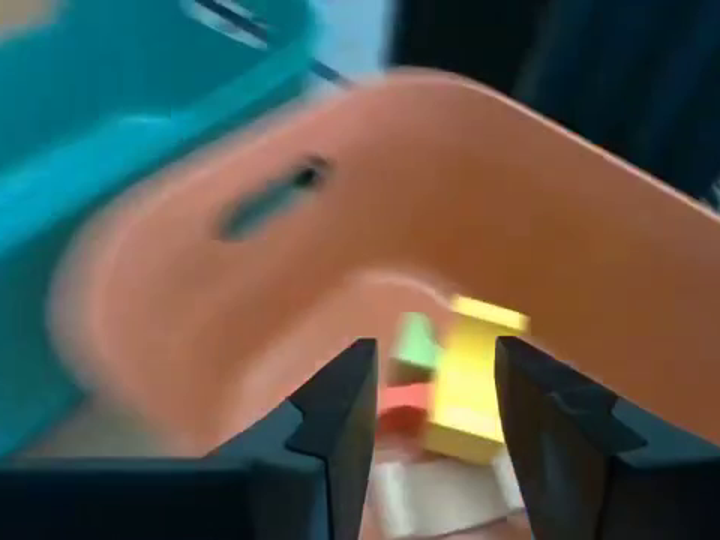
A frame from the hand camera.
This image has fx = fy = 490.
- The yellow block at [470, 377] sits on which side of the fingers, left or right? Answer in JSON.
- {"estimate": "right"}
- Question for the scene: gripper goes 6 inches ahead in its facing direction — is the yellow block at [470, 377] still beyond it? Answer in JSON.
- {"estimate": false}
